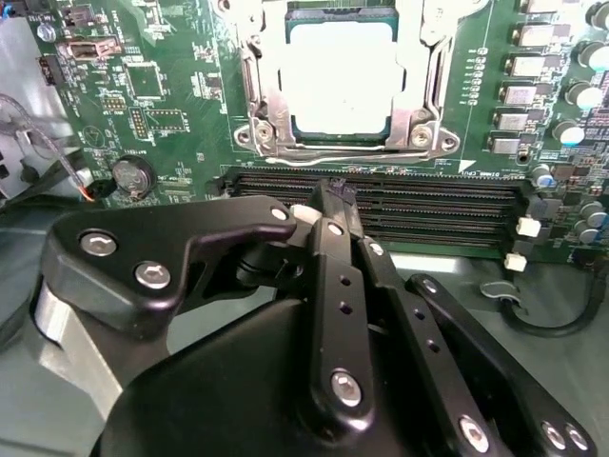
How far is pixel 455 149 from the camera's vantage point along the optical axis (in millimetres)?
164

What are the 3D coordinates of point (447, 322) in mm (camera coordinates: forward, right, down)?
(106, 41, 27)

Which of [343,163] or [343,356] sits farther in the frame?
[343,163]

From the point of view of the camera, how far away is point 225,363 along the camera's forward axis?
0.215 ft

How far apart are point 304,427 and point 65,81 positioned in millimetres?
198

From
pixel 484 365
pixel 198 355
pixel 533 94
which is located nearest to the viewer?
pixel 198 355

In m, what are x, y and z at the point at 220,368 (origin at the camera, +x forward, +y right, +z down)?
(0.064, -0.014, 0.024)

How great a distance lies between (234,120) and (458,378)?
0.472ft

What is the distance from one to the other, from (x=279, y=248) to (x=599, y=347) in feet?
0.461

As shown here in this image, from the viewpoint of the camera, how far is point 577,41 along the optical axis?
134 mm

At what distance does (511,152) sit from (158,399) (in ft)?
0.515

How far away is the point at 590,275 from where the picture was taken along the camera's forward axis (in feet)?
0.602

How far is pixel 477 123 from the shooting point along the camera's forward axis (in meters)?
0.157

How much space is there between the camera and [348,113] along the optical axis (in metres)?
0.157

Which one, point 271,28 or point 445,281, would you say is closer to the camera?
point 271,28

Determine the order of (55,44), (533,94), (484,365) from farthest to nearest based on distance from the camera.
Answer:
(55,44) > (533,94) > (484,365)

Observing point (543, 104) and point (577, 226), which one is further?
point (577, 226)

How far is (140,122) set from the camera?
18.8 cm

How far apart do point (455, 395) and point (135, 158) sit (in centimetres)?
18.7

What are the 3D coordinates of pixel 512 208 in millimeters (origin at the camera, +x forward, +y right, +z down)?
(170, 95, -8)

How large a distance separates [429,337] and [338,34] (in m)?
0.113

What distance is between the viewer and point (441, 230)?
188 millimetres

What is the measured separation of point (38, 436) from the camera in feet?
0.441
